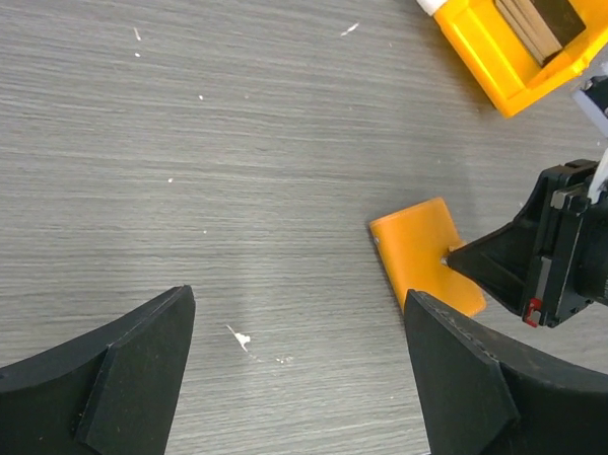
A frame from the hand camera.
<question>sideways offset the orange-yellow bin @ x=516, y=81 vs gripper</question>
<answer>7.7 inches to the right</answer>
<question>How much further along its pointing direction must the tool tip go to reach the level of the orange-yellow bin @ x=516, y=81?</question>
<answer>11.2 inches</answer>
